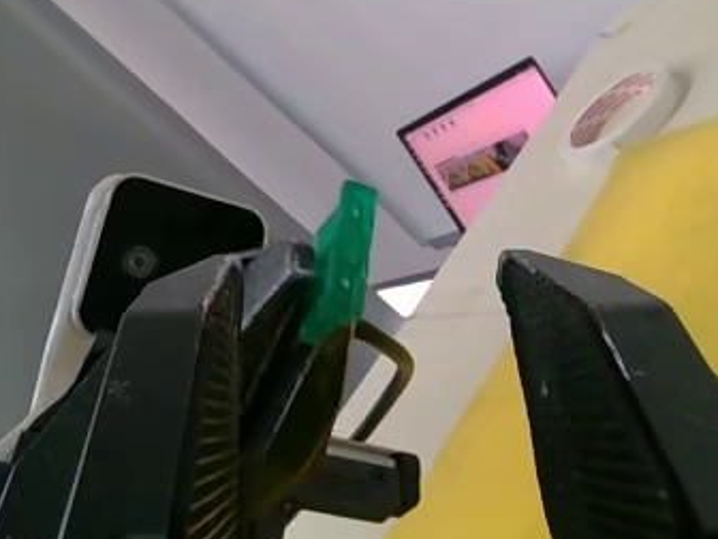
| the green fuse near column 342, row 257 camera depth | 10.3 centimetres |
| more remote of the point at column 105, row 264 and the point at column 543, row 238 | the point at column 543, row 238 |
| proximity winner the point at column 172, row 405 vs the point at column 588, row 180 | the point at column 172, row 405 |
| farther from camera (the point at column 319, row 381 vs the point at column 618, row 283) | the point at column 319, row 381 |
